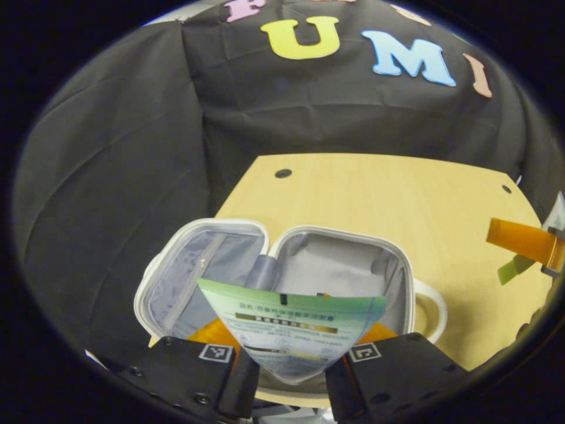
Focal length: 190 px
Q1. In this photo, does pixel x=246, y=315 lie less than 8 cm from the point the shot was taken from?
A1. yes

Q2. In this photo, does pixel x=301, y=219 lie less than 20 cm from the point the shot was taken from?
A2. no

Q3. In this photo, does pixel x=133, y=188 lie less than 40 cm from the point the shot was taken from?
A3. no

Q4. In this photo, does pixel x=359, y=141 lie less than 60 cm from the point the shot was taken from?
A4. no

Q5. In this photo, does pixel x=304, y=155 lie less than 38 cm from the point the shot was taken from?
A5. no

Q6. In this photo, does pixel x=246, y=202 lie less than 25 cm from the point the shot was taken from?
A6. no

